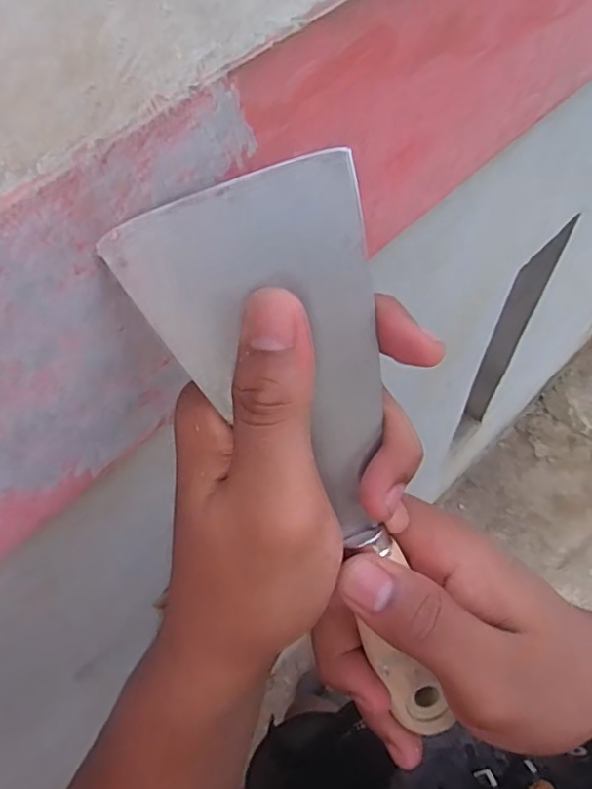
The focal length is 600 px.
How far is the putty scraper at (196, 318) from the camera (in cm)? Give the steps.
Edge pixels: (315, 151), (421, 736)
True size ≈ 19.4 cm
Apparent size = sqrt((421 - 315)^2 + (736 - 151)^2) = 595 px
Depth = focal length * true size / apparent size = 600 * 19.4 / 595 = 19.6 cm
